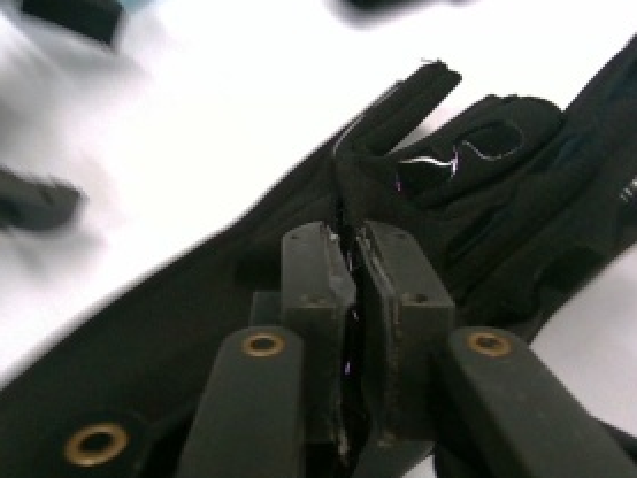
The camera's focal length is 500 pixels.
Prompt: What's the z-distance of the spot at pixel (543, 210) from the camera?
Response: about 11.8 cm

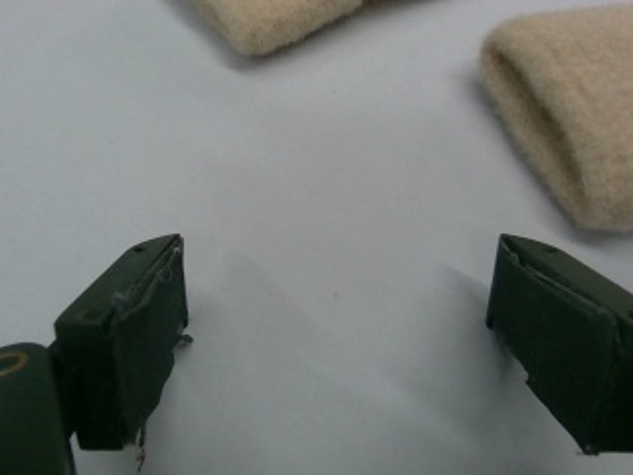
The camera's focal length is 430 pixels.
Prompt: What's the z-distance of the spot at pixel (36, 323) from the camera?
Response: about 10.2 cm

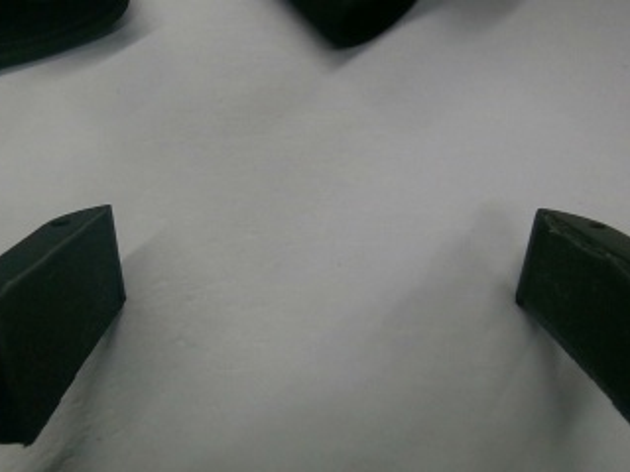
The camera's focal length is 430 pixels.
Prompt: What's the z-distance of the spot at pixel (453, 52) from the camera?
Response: about 13.0 cm

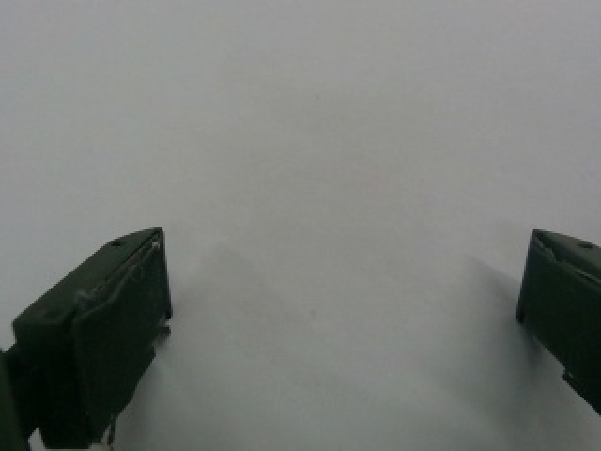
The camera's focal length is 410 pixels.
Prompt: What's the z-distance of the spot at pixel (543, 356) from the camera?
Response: about 9.6 cm

